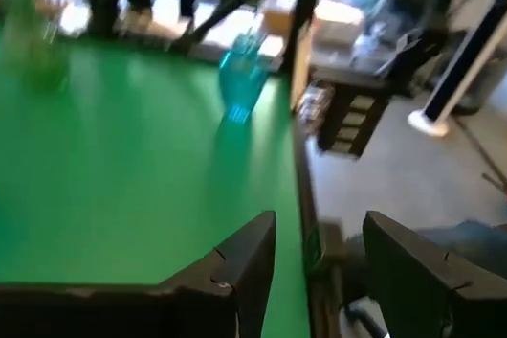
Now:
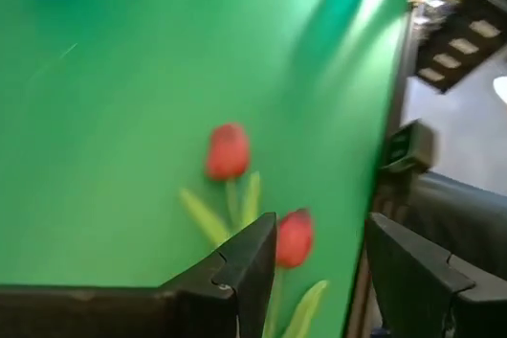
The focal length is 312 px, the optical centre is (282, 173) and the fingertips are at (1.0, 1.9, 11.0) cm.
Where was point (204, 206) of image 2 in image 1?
out of view
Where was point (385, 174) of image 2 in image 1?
[315, 276]
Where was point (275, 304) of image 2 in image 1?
out of view
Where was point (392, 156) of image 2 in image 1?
[314, 258]
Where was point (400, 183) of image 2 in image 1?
[327, 281]
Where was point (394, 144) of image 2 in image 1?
[311, 246]
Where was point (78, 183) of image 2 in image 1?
out of view
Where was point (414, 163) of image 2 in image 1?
[330, 260]
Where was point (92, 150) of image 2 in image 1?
out of view
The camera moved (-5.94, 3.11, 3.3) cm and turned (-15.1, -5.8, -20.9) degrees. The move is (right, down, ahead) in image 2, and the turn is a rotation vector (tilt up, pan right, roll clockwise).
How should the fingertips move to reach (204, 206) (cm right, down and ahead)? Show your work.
Same point in image 1: out of view, so can't triangulate
Estimated depth ≈ 24.5 cm
Right of the camera = (x − centre x) × depth ÷ focal length = (204 − 282) × 24.5 ÷ 312 = -6.1 cm
Down from the camera = (y − centre y) × depth ÷ focal length = (206 − 173) × 24.5 ÷ 312 = 2.6 cm
From the fingertips = (right, down, depth) − fingertips = (-6.1, 2.6, 24.5) − (1.0, 1.9, 11.0) = (-7.1, 0.7, 13.5) cm
If I closed now, would that point be between the fingertips? no
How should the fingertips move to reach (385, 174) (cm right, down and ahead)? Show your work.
Same point in image 1: (315, 276)
Lens distortion: small
Without the rotation = (315, 276) rotated by (15.1, 5.8, 20.9) degrees = (321, 203)
Parallax in x = 321 − 385 = -64 px
Pixels from centre = 321 − 282 = 39 px
Depth = (focal length × move right − pixels from centre × move ahead) ÷ parallax = (312 × (-5.94) − 39 × 3.3) ÷ (-64) = (-1853.28 − 128.7) ÷ (-64) = -1981.98 ÷ (-64) = 31.0 cm
Right of the camera = (x − centre x) × depth ÷ focal length = (385 − 282) × 31.0 ÷ 312 = 10.2 cm
Down from the camera = (y − centre y) × depth ÷ focal length = (174 − 173) × 31.0 ÷ 312 = 0.1 cm
From the fingertips = (right, down, depth) − fingertips = (10.2, 0.1, 31.0) − (1.0, 1.9, 11.0) = (9.2, -1.8, 20.0) cm
If I closed now, would that point be between the fingertips? no
